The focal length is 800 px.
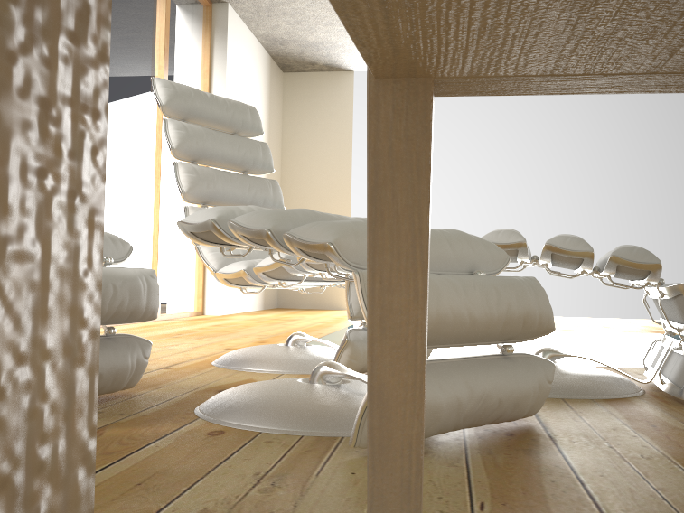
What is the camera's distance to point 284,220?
1485 millimetres

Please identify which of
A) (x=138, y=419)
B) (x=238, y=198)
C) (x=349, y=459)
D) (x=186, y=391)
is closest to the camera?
(x=349, y=459)

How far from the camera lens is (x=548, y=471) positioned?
1239 mm

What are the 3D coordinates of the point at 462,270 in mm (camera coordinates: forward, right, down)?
(1620, 240, 28)

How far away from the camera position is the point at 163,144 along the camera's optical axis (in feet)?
17.2

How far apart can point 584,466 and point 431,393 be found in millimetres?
260

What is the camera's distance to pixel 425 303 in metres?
0.43

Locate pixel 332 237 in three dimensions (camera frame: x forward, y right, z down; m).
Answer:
(1.35, -0.02, -0.03)

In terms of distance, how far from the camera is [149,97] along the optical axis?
16.5 feet

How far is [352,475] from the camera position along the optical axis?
1.17 metres

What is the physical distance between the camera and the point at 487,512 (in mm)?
1000

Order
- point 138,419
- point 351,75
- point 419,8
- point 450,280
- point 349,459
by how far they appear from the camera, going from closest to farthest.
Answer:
point 419,8
point 349,459
point 450,280
point 138,419
point 351,75

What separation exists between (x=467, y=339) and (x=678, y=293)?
0.81 meters

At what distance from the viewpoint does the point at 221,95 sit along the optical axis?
620cm

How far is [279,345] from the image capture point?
8.67 feet

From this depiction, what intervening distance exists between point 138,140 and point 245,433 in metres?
3.71

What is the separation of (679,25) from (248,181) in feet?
8.49

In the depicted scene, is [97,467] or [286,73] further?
[286,73]

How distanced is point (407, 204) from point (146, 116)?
480cm

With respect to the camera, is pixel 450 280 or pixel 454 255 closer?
pixel 450 280

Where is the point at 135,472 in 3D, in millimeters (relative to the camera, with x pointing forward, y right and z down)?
(1135, -295, 309)

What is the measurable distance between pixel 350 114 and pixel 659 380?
6350 mm

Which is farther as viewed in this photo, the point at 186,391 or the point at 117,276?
the point at 186,391
